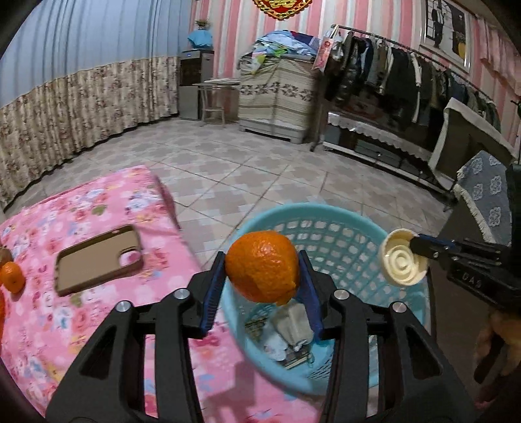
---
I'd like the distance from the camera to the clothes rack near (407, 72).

42.7 inches or so.

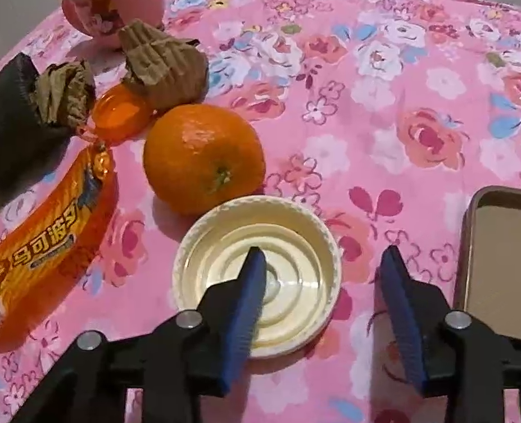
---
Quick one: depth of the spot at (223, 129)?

5.1 inches from the camera.

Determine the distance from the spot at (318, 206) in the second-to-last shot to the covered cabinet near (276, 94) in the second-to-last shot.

~72.5 inches

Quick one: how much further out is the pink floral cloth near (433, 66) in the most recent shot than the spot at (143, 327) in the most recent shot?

Depth difference is 1.7 inches.

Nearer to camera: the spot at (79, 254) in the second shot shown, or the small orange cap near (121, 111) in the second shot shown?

The spot at (79, 254) in the second shot shown is closest.

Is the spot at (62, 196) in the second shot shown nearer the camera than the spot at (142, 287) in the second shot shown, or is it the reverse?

The closer one is the spot at (142, 287) in the second shot shown.

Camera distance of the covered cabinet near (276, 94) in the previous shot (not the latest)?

Looks like 69.3 inches.

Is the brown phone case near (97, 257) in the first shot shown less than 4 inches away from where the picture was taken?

no

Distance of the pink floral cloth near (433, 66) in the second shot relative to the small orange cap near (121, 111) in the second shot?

Looks like 7.5 inches.

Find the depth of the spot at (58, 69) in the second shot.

About 7.4 inches.

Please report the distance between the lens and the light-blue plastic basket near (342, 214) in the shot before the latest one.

Maybe 11.3 inches.

